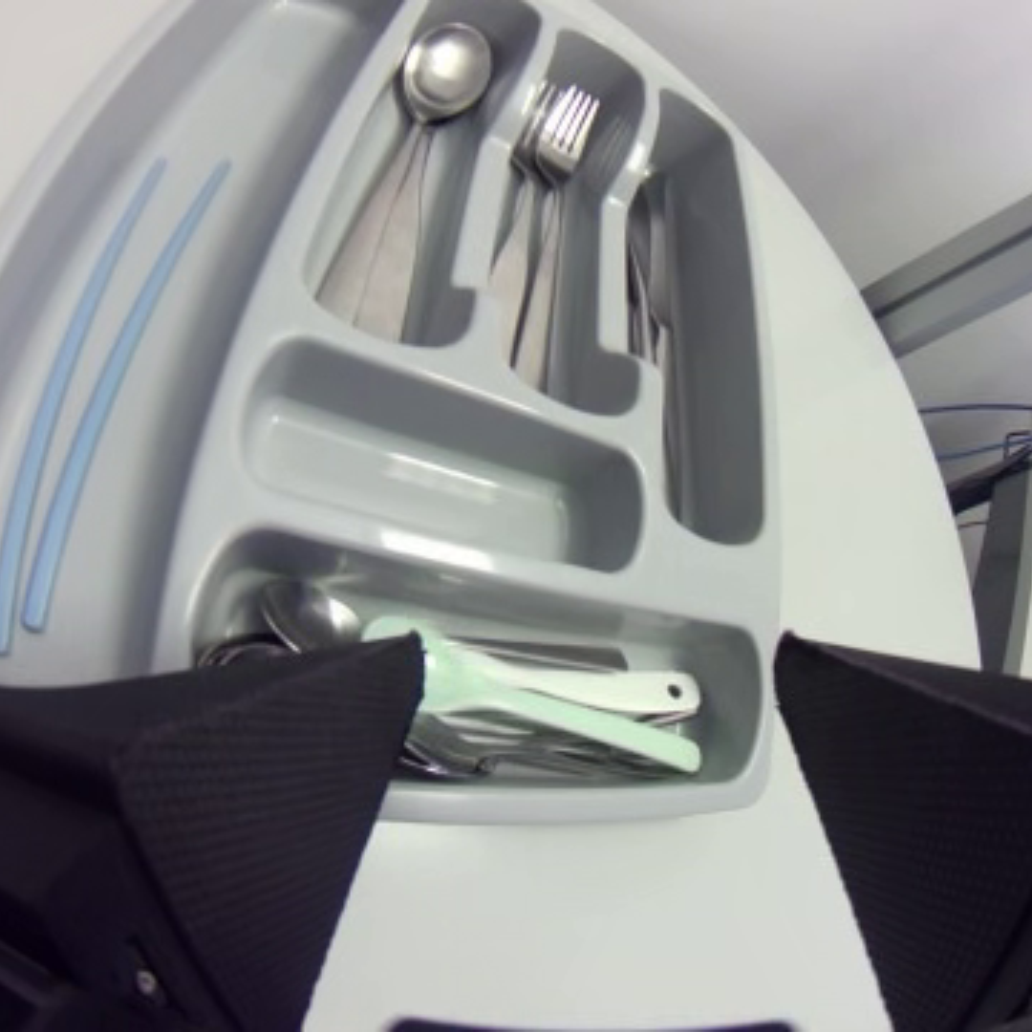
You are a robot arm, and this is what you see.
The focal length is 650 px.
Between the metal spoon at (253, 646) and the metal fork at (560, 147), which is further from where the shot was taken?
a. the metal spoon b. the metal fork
b
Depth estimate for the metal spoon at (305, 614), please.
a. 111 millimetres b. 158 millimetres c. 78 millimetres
b
